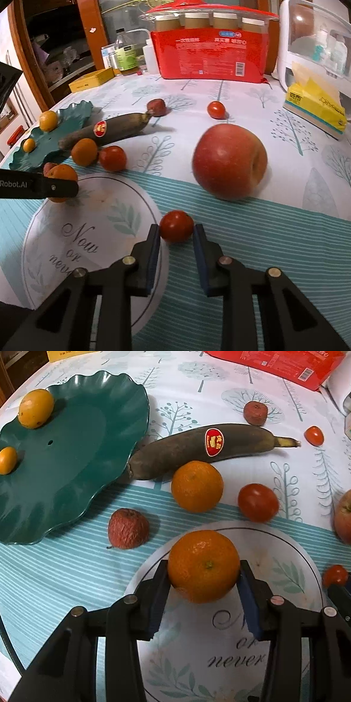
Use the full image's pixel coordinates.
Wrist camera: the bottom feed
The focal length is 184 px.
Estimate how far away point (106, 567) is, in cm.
12.7
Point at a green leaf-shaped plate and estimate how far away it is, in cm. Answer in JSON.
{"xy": [62, 460], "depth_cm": 14.1}
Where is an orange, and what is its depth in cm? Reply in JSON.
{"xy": [203, 565], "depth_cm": 9.6}
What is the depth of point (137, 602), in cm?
7.4
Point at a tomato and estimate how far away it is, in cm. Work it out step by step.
Position in the image: (257, 503)
Edges: (258, 483), (258, 522)
Size in the image = 522 − 483 = 39 px
Physical size ≈ 3.2 cm
Distance = focal length × physical size ÷ size in the image = 184 × 3.2 ÷ 39 = 15.1 cm
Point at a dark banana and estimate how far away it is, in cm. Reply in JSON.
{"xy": [202, 447], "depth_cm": 14.1}
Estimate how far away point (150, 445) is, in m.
0.126
